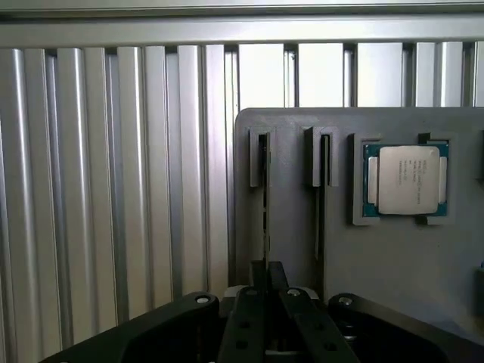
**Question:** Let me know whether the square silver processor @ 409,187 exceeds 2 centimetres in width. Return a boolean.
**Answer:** true

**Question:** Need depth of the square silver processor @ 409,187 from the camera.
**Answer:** 0.180 metres

